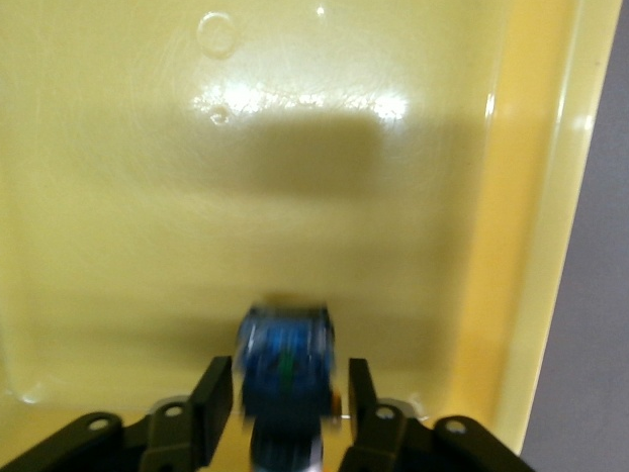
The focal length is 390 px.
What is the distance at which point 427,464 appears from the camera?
10.2cm

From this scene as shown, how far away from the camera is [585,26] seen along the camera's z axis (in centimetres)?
12.6

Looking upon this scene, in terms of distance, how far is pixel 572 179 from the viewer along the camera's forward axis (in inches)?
5.36

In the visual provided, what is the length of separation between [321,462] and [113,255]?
122 mm

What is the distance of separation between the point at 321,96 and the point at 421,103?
4.0 centimetres

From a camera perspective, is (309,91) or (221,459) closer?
(309,91)

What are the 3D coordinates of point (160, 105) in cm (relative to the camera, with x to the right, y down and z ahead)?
(-6.2, -5.2, 15.7)

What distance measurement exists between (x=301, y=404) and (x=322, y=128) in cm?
10.5

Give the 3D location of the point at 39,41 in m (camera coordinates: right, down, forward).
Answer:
(-0.106, -0.075, 0.151)

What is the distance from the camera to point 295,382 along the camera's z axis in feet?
0.462

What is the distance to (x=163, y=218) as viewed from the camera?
169mm

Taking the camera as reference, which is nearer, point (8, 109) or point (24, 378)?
point (8, 109)

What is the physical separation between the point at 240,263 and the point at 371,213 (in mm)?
61

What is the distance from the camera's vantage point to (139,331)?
0.183m

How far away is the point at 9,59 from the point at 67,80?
0.022 meters

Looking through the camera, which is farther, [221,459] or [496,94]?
[221,459]

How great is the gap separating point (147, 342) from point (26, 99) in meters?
0.114

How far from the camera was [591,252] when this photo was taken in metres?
0.168

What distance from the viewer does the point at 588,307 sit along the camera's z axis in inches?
6.88

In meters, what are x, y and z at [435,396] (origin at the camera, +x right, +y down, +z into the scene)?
(0.059, 0.078, 0.189)

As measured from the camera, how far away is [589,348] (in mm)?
180
